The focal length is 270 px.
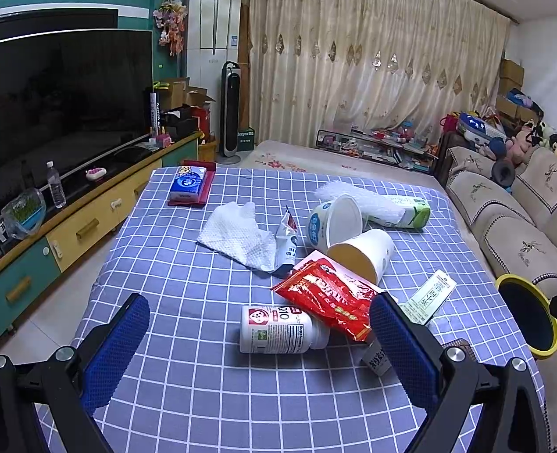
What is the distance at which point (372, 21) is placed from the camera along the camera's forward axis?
6.695 ft

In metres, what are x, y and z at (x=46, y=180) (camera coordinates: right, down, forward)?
(-1.228, -0.244, 1.027)

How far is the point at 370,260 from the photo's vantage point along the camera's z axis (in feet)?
0.958

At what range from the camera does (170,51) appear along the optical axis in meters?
1.910

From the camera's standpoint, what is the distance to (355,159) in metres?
2.413

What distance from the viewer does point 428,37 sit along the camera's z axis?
194.7 cm

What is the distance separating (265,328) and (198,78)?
2539 millimetres

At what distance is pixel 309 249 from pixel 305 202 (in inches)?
5.39

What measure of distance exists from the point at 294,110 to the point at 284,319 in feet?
9.303

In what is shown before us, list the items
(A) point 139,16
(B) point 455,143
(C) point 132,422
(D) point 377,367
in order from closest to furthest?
(C) point 132,422, (D) point 377,367, (A) point 139,16, (B) point 455,143

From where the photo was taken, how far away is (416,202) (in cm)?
45.1

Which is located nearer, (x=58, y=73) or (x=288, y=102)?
(x=58, y=73)

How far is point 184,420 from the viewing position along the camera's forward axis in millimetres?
178

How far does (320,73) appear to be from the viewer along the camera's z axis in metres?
2.488

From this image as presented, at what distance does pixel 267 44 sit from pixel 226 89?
2.701 feet

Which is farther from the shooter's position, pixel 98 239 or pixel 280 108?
pixel 280 108

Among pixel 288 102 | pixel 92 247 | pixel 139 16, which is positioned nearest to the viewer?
pixel 92 247

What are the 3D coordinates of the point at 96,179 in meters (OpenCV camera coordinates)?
(-0.978, -0.253, 1.208)

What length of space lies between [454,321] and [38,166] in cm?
167.2

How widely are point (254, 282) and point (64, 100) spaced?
1.528 meters

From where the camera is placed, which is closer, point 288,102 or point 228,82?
point 228,82

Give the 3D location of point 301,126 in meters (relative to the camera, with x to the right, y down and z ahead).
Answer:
(0.259, -1.085, 2.810)

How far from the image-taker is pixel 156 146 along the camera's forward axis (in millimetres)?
1654
